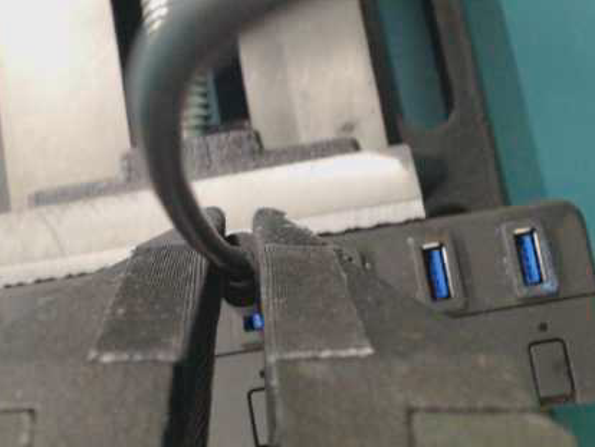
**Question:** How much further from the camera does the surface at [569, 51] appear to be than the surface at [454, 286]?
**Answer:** 7 centimetres

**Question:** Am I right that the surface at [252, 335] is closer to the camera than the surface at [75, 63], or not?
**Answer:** yep

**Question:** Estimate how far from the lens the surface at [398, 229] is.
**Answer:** 21 centimetres

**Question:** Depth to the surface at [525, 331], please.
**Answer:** 20 centimetres

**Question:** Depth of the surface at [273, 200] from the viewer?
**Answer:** 21 centimetres

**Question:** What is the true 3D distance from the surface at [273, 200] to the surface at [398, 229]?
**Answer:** 3 centimetres

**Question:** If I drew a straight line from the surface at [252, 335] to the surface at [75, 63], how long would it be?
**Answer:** 9 centimetres

